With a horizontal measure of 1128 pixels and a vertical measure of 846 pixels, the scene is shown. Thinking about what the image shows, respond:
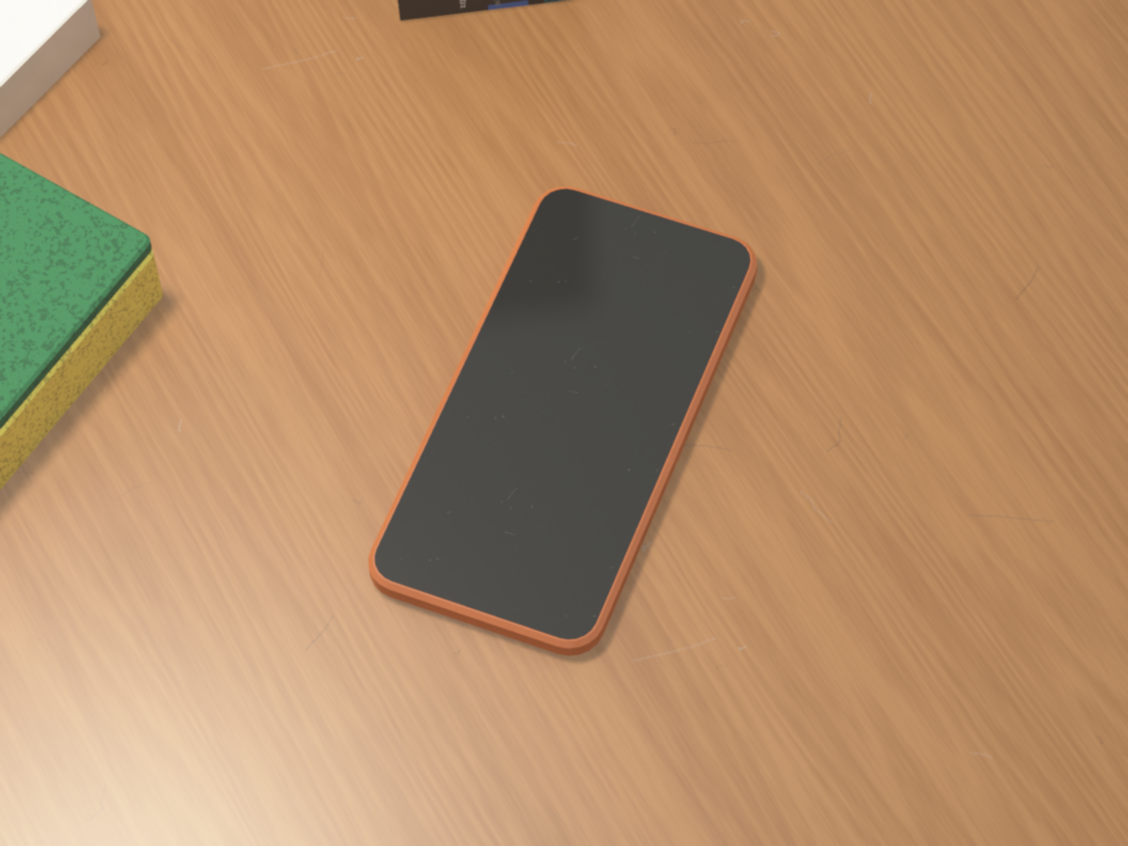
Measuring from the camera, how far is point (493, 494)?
1005 mm

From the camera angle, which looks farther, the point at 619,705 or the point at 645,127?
the point at 645,127

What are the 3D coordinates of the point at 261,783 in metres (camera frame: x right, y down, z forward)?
(-0.087, 0.104, 0.969)

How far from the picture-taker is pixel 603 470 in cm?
100.9

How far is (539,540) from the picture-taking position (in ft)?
3.271

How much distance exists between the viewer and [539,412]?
1.020 m

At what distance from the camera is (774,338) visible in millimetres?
1040

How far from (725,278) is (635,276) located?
0.028 m

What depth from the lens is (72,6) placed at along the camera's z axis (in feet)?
3.556

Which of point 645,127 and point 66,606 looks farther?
point 645,127

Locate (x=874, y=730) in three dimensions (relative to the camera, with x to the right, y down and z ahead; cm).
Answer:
(9.0, 8.9, 97.2)

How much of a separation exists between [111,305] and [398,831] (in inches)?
7.41

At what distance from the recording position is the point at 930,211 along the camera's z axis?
1063 mm

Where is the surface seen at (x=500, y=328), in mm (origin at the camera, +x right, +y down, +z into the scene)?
(-20, -29, 1035)

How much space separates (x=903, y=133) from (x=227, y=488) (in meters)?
0.246

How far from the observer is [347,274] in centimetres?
105.7

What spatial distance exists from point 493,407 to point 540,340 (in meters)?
0.028

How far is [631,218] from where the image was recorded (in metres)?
1.055

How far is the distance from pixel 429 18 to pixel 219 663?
0.242 m

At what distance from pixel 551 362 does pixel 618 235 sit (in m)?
0.051
